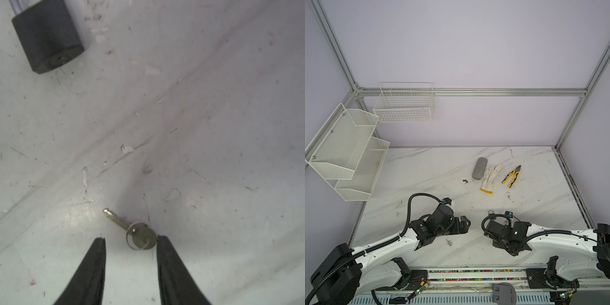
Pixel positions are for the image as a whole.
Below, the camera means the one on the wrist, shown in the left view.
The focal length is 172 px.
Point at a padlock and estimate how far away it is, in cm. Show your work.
Position in the image: (47, 36)
Edge pixels: (19, 41), (72, 18)
Size in pixels = √((72 - 19)² + (41 - 18)²) = 58 px
True size ≈ 3.2 cm
Depth = focal length × true size / size in pixels = 172 × 3.2 / 58 = 9.5 cm
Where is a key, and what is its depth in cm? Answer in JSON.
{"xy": [126, 226], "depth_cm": 11.5}
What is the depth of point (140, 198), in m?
0.112
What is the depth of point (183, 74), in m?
0.101
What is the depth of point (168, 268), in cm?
7.0
